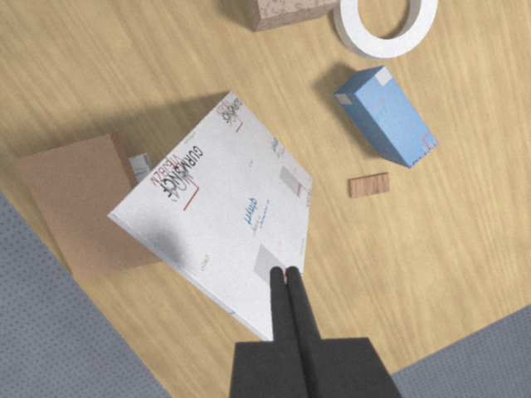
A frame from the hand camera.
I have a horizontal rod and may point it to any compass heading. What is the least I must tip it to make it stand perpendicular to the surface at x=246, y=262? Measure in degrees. 23 degrees
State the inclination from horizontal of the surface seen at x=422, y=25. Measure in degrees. 0 degrees
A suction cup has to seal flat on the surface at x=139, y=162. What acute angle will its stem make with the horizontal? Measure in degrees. 90 degrees
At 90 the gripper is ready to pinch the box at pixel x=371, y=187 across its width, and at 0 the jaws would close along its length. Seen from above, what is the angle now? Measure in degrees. 7 degrees
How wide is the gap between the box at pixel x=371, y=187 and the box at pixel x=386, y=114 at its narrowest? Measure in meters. 0.020 metres
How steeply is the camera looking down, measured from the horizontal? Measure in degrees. 72 degrees
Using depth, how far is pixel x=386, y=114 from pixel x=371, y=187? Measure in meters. 0.120 metres
